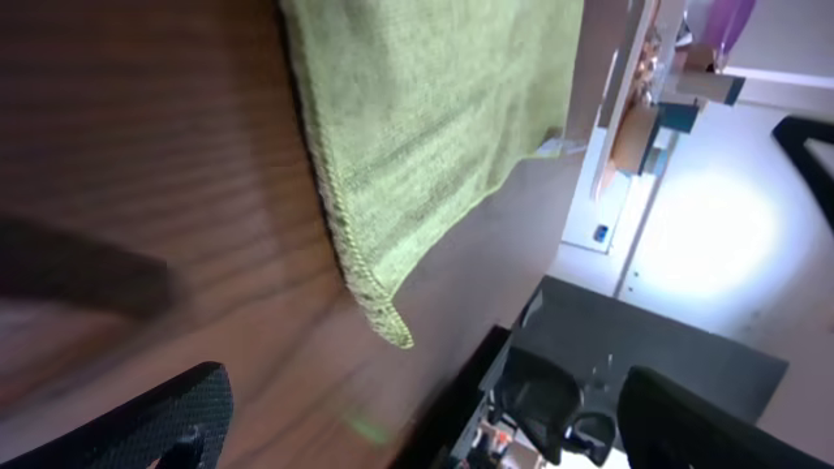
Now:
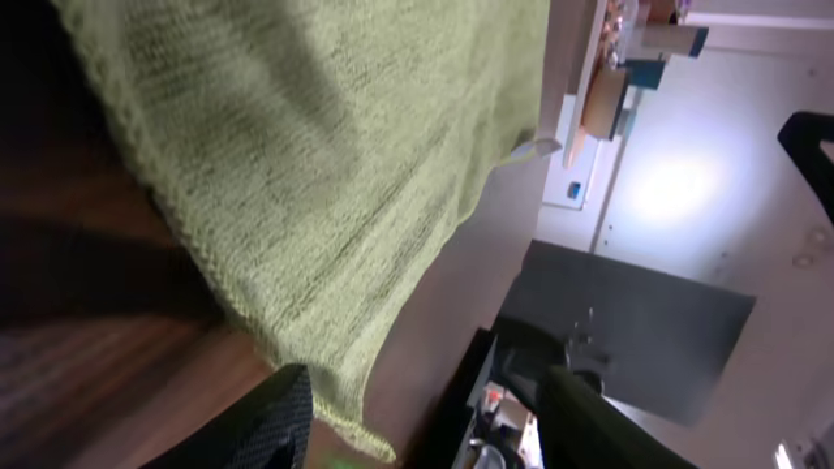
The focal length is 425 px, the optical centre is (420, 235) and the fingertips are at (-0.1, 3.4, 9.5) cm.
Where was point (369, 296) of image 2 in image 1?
[407, 213]
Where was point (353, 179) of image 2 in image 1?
[409, 95]
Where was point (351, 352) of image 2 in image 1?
[388, 255]
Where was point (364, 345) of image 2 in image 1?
[398, 257]
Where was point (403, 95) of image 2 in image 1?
[454, 43]
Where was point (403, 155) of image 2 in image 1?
[448, 98]
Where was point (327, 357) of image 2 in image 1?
[369, 249]
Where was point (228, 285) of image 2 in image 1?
[318, 127]
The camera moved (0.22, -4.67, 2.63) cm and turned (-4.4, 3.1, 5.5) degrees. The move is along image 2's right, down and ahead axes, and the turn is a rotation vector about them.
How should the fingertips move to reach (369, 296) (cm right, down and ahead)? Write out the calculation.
Match in image 1: (407, 213)
Lens distortion: small
Corrected for the turn = (407, 213) rotated by (4.4, -3.1, -5.5) degrees = (380, 182)
Parallax in y = 182 - 296 = -114 px
Pixels from centre = 182 - 235 = -53 px
Depth = (focal length * move down - pixels from centre * move ahead) / parallax = (425 * (-4.67) - (-53) * 2.63) / (-114) = (-1984.75 - (-139.39)) / (-114) = -1845.36 / (-114) = 16.2 cm
Right of the camera = (x - centre x) * depth / focal length = (369 - 420) * 16.2 / 425 = -1.9 cm
Down from the camera = (y - centre y) * depth / focal length = (296 - 235) * 16.2 / 425 = 2.3 cm
Offset = (right, down, depth) - fingertips = (-1.9, 2.3, 16.2) - (-0.1, 3.4, 9.5) = (-1.8, -1.1, 6.7) cm
Between the fingers? no
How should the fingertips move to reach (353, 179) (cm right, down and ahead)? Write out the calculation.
Match in image 1: (409, 95)
Lens distortion: small
Corrected for the turn = (409, 95) rotated by (4.4, -3.1, -5.5) degrees = (370, 60)
Parallax in y = 60 - 179 = -119 px
Pixels from centre = 60 - 235 = -175 px
Depth = (focal length * move down - pixels from centre * move ahead) / parallax = (425 * (-4.67) - (-175) * 2.63) / (-119) = (-1984.75 - (-460.25)) / (-119) = -1524.5 / (-119) = 12.8 cm
Right of the camera = (x - centre x) * depth / focal length = (353 - 420) * 12.8 / 425 = -2.0 cm
Down from the camera = (y - centre y) * depth / focal length = (179 - 235) * 12.8 / 425 = -1.7 cm
Offset = (right, down, depth) - fingertips = (-2.0, -1.7, 12.8) - (-0.1, 3.4, 9.5) = (-1.9, -5.1, 3.3) cm
Between the fingers? no
